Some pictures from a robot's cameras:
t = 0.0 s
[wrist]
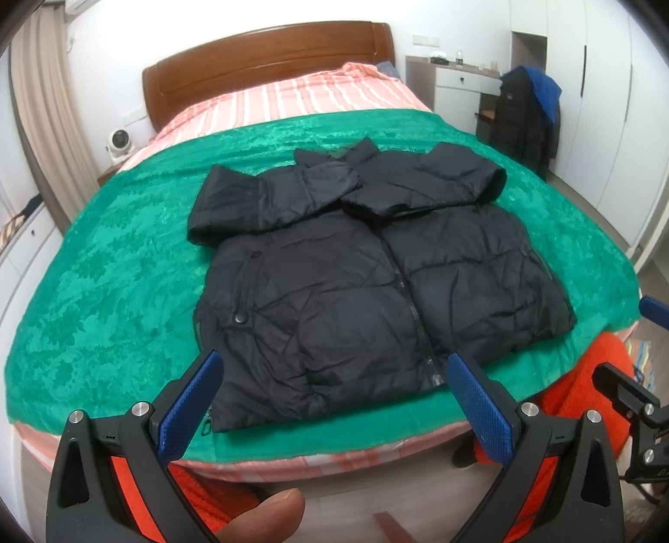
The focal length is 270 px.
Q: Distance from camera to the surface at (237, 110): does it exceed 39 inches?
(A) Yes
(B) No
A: (A)
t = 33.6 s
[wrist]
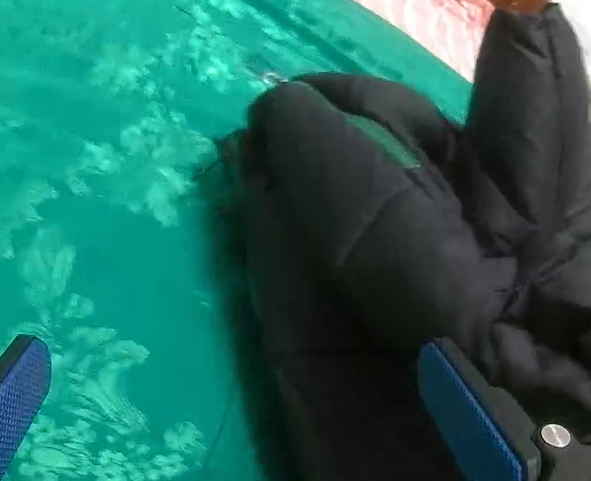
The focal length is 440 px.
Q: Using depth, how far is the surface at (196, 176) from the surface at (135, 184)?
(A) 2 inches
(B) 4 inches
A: (A)
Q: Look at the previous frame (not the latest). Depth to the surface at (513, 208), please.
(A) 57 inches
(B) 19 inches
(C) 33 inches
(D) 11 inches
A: (B)
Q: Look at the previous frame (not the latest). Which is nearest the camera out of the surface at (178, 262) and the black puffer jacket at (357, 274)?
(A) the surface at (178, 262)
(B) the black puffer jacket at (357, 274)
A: (B)
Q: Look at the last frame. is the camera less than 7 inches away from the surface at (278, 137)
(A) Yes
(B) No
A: (B)
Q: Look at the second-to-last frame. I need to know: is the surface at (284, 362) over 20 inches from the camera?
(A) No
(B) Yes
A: (A)
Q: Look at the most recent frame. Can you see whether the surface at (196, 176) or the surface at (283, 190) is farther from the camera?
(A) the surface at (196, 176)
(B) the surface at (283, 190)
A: (A)
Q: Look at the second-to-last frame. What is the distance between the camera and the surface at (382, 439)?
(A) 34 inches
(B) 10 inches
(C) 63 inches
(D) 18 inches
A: (B)
